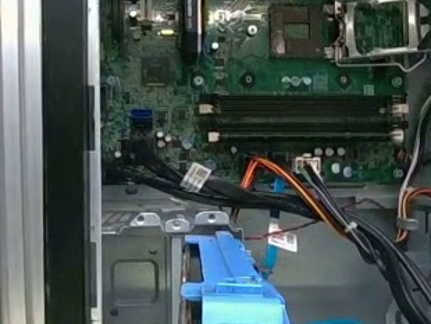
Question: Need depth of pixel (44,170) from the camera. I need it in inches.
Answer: 10.2 in.

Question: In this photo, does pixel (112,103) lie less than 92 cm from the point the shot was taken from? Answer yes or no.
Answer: Yes.

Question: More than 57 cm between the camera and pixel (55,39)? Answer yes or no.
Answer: No.

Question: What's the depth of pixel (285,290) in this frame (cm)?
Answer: 43.7 cm.

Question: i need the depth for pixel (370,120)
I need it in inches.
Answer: 16.9 in.

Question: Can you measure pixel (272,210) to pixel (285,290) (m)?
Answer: 0.085 m.

